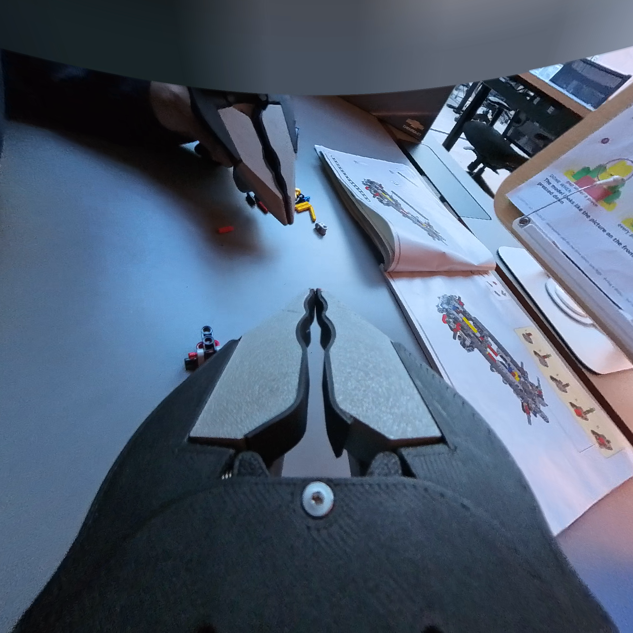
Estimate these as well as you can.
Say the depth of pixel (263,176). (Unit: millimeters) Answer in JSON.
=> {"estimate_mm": 236}
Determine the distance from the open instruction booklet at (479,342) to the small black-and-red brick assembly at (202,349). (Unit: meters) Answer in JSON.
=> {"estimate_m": 0.278}
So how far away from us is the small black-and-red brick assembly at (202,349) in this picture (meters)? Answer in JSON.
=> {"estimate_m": 0.180}
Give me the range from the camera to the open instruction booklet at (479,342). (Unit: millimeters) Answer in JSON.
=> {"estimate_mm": 290}
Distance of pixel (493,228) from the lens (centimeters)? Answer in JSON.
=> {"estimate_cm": 48.4}
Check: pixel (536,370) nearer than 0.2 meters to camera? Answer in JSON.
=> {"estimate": false}
